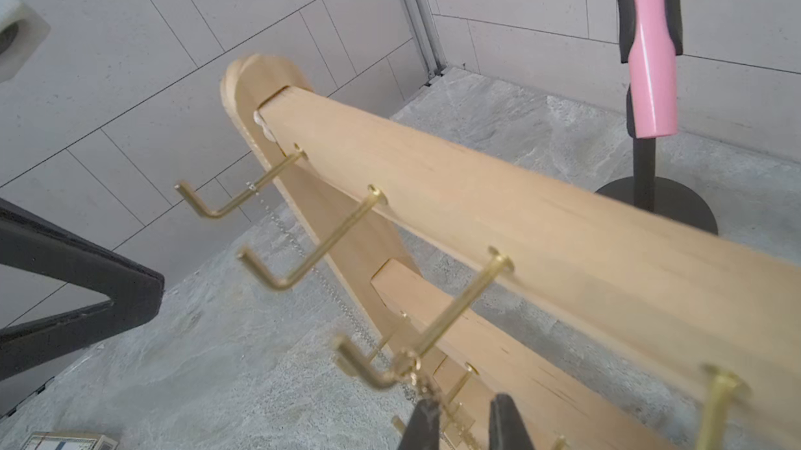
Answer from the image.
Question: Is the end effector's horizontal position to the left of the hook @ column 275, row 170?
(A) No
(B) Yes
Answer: A

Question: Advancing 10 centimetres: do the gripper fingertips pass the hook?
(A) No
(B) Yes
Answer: B

